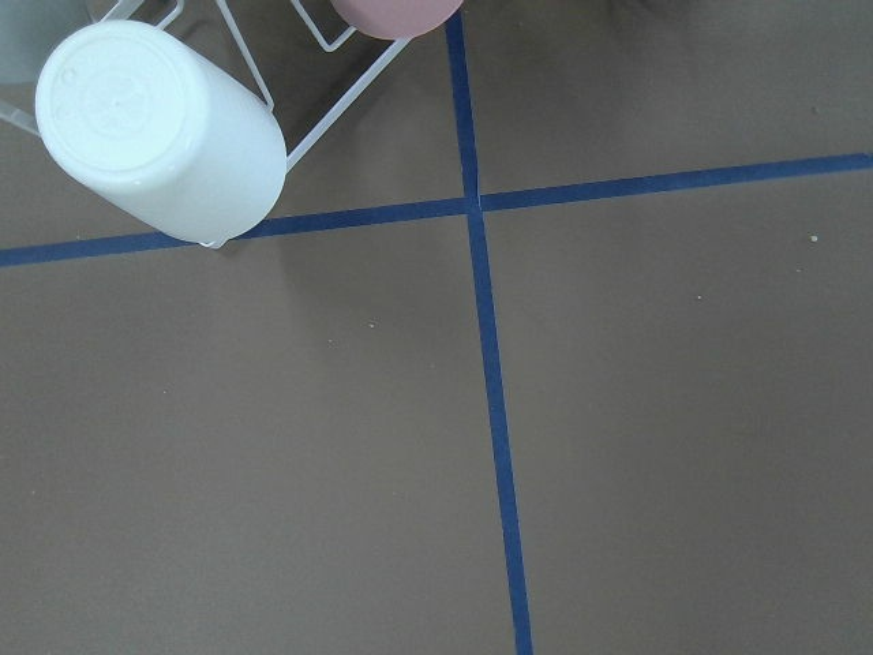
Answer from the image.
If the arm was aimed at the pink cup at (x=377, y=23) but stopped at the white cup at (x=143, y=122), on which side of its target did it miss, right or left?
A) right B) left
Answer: B
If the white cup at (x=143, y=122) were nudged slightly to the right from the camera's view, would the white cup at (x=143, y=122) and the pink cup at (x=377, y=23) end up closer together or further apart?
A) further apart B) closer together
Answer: B
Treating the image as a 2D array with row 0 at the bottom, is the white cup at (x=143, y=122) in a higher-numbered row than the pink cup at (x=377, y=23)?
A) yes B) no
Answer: B
